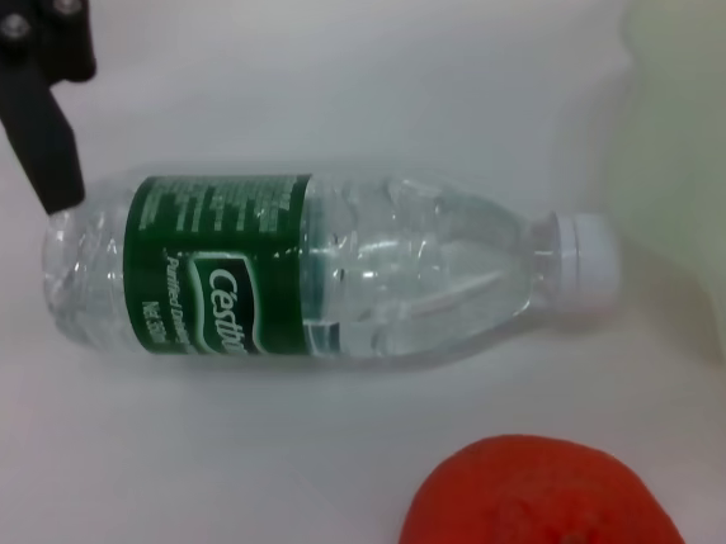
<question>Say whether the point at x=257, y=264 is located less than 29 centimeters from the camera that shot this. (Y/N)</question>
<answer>Y</answer>
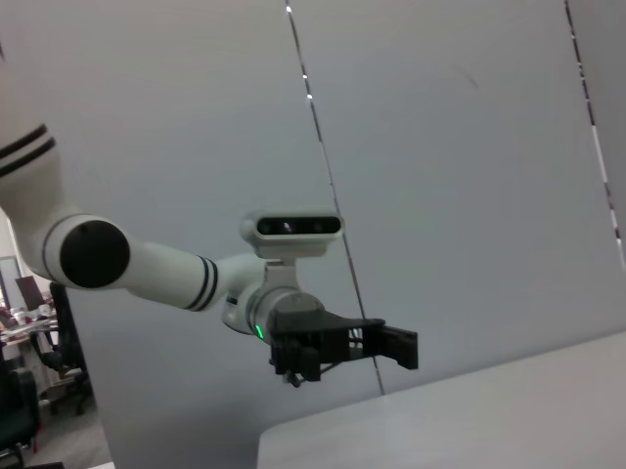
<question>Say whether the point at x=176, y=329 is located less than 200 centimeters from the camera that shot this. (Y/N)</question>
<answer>Y</answer>
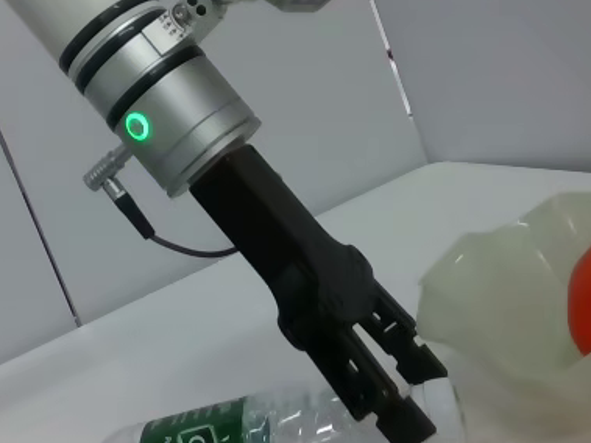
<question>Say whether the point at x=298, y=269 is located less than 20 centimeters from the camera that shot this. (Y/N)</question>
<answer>N</answer>
